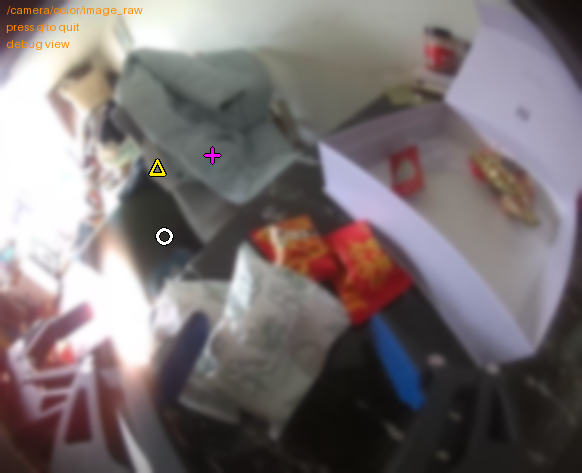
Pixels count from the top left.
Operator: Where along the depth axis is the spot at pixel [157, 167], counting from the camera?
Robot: 21.5 inches.
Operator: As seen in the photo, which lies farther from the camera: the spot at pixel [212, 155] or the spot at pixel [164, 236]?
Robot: The spot at pixel [164, 236].
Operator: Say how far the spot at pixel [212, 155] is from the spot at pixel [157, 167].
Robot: 7.1 inches.
